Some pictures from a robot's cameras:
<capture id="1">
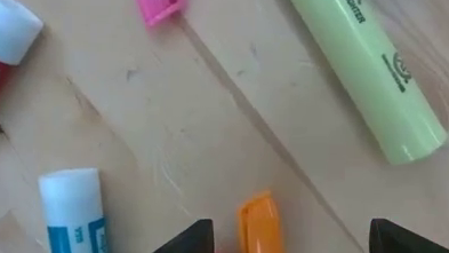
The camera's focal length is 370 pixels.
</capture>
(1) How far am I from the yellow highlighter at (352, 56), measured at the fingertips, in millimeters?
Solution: 54mm
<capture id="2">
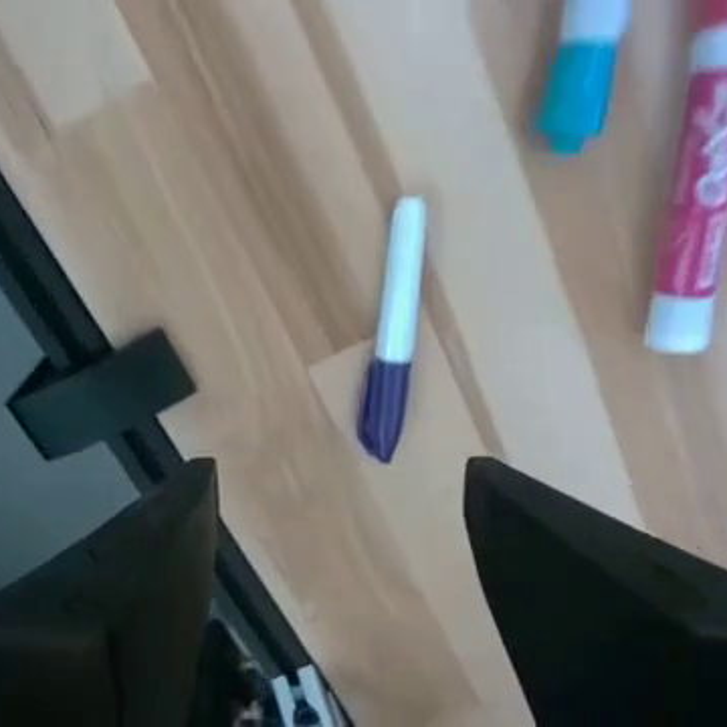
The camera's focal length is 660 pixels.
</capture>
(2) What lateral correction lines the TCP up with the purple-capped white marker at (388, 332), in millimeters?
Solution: 24mm to the right
